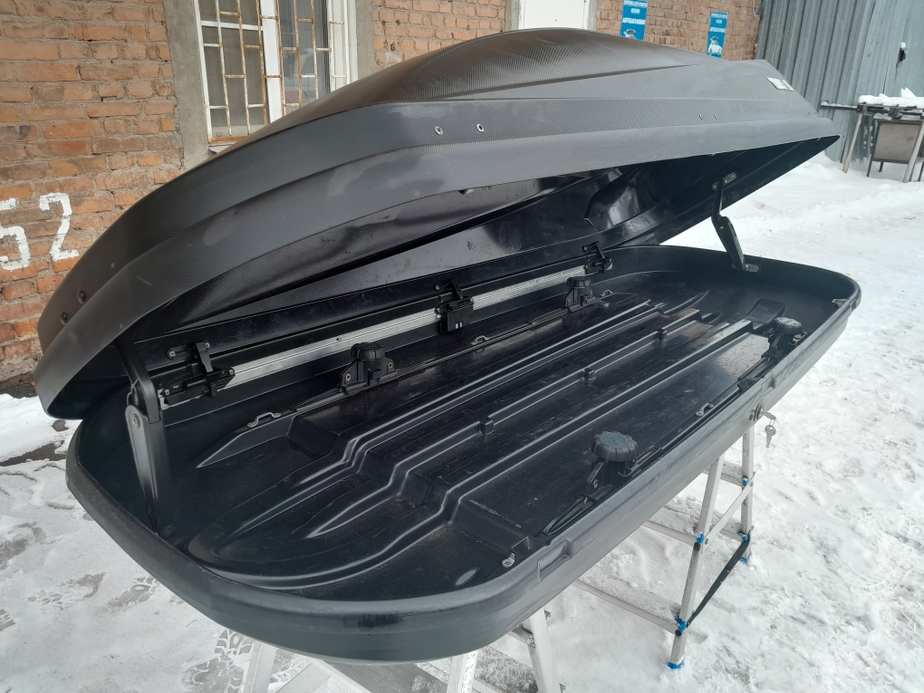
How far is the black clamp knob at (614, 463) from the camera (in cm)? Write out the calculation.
Edge pixels: (604, 431), (604, 487)
Actual size ≈ 8.6 cm
Apparent size = 487 − 431 = 56 px
Focal length ≈ 720 px
Distance from the camera = focal length × actual size / apparent size = 720 × 8.6 / 56 = 110.6 cm
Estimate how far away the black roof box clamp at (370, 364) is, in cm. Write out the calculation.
Edge pixels: (342, 371), (393, 371)
Actual size ≈ 10.6 cm
Apparent size = 393 − 342 = 51 px
Distance from the camera = focal length × actual size / apparent size = 720 × 10.6 / 51 = 149.6 cm
